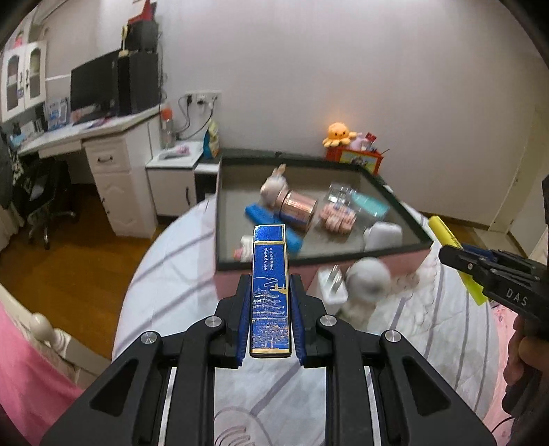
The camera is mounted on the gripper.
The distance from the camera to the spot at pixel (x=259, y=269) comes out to 0.109 m.
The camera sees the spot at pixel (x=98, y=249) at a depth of 1.025 m.
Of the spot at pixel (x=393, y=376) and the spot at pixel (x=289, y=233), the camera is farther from the spot at pixel (x=289, y=233).
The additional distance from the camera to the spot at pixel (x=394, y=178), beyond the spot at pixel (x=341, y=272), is 1.309 m.
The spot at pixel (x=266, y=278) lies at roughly 0.105 m from the camera.
